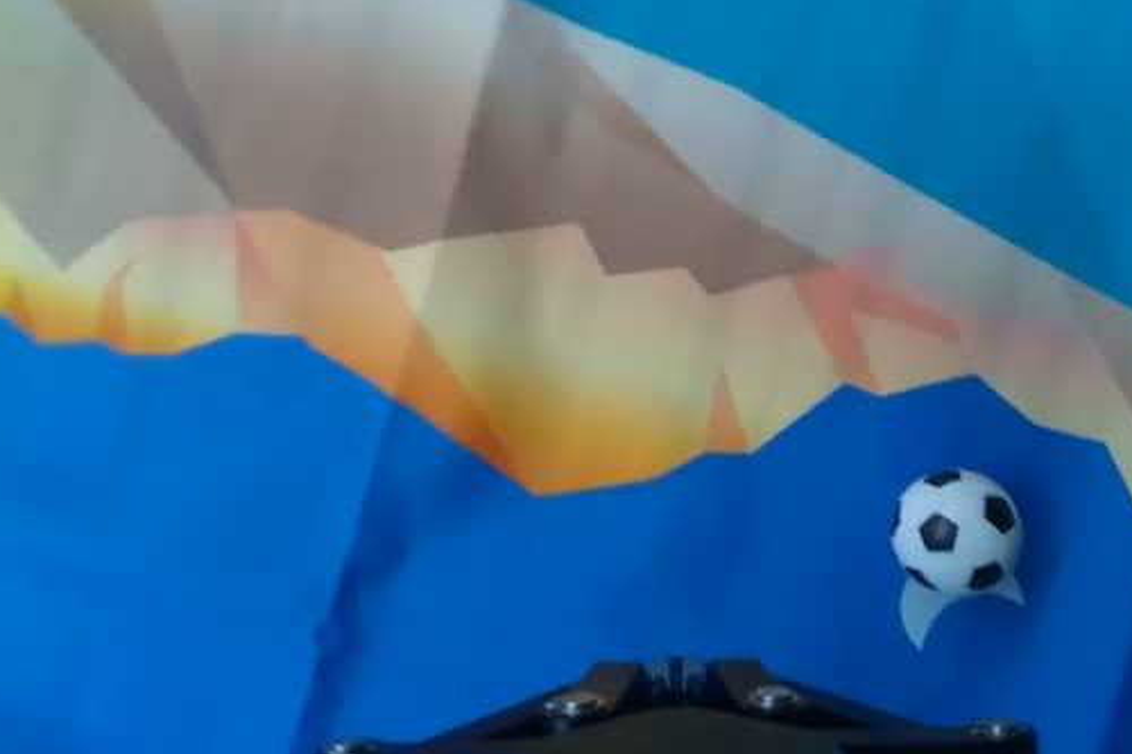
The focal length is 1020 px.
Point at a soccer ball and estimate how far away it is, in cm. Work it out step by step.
Pixel: (956, 517)
Endpoints: (892, 532), (1021, 536)
Size in pixels = √((1021 − 892)² + (536 − 532)²) = 129 px
Physical size ≈ 3.4 cm
Distance = focal length × physical size / size in pixels = 1020 × 3.4 / 129 = 26.9 cm
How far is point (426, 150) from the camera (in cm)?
31.3
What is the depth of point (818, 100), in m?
0.310
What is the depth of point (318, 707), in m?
0.309
